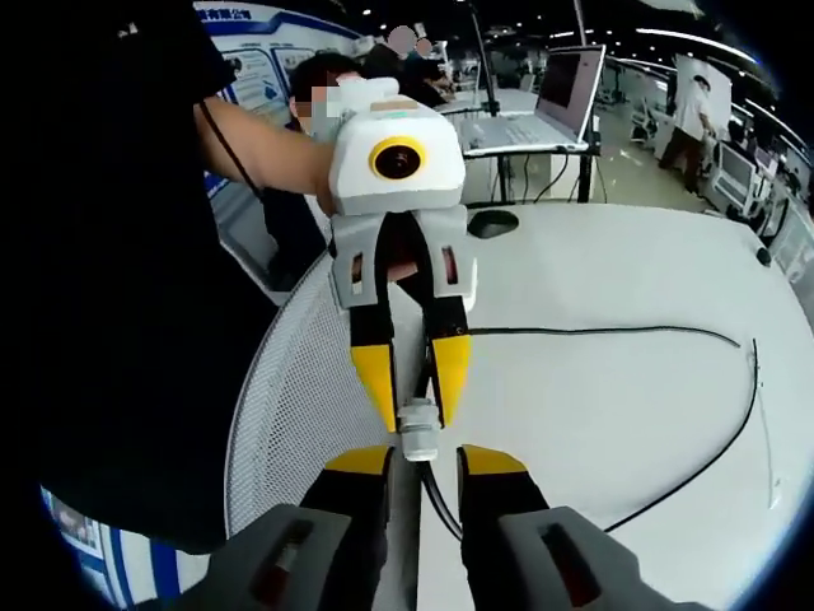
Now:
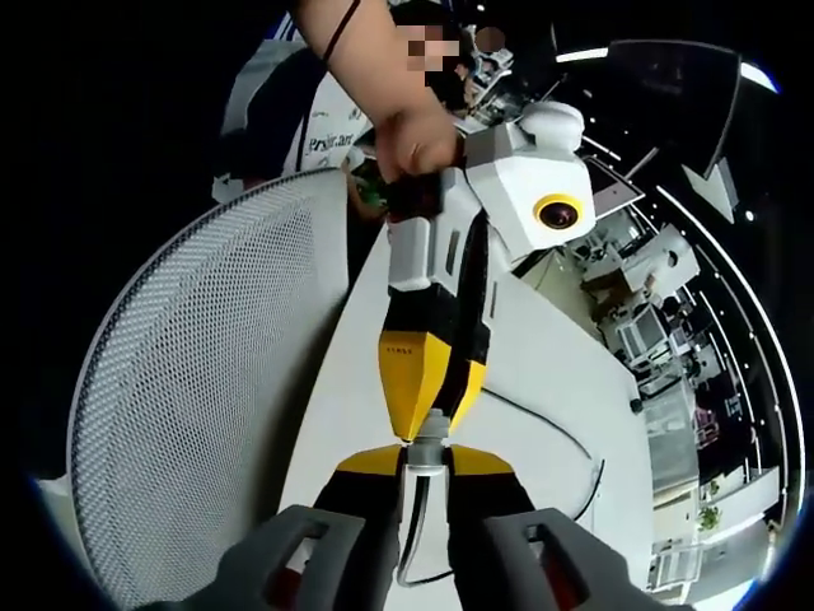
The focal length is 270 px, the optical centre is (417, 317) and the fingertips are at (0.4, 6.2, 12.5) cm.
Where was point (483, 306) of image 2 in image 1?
[434, 280]
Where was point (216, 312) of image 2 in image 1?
[310, 389]
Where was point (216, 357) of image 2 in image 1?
[325, 423]
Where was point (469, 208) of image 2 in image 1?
[363, 226]
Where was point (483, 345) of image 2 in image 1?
[455, 315]
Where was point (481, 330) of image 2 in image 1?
[443, 303]
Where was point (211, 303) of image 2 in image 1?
[303, 384]
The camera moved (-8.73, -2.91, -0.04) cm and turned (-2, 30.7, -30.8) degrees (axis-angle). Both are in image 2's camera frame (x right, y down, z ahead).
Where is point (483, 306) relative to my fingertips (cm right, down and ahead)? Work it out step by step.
Same point in image 1: (434, 280)
Lens distortion: small
Corrected for the turn = (434, 280) rotated by (2, -30.7, 30.8) degrees = (309, 241)
Parallax in x = 309 − 483 = -174 px
Pixels from centre = 309 − 417 = -108 px
Depth = (focal length × move right − pixels from centre × move ahead) ÷ parallax = (270 × (-8.73) − (-108) × (-0.04)) ÷ (-174) = (-2357.1 − 4.32) ÷ (-174) = -2361.42 ÷ (-174) = 13.6 cm
Right of the camera = (x − centre x) × depth ÷ focal length = (483 − 417) × 13.6 ÷ 270 = 3.3 cm
Down from the camera = (y − centre y) × depth ÷ focal length = (306 − 317) × 13.6 ÷ 270 = -0.6 cm
Offset = (right, down, depth) − fingertips = (3.3, -0.6, 13.6) − (0.4, 6.2, 12.5) = (2.9, -6.8, 1.1) cm
Would the fingertips close on that exact spot? no
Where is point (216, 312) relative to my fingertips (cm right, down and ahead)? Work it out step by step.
Same point in image 1: (310, 389)
Lens distortion: too large to triangulate
Depth by eye ≈ 15.4 cm
Right of the camera ≈ -14.3 cm
Down from the camera ≈ -0.4 cm
Offset = (right, down, depth) − fingertips = (-14.3, -0.4, 15.4) − (0.4, 6.2, 12.5) = (-14.7, -6.6, 2.9) cm
Would the fingertips close on that exact spot? no
